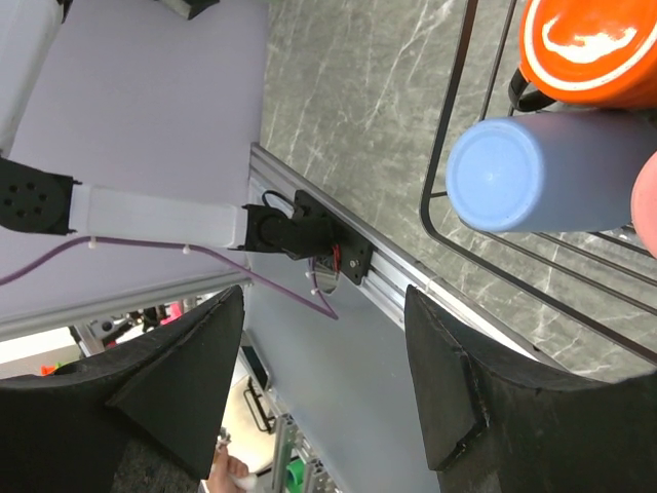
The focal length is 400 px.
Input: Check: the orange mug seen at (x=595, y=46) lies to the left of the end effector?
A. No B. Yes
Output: A
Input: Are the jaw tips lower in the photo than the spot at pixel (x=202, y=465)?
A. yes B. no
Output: B
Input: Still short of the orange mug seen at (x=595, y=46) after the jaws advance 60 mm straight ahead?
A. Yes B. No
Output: A
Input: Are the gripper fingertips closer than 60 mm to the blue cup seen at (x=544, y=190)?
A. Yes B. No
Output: B
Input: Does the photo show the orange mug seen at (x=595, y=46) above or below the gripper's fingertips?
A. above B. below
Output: A
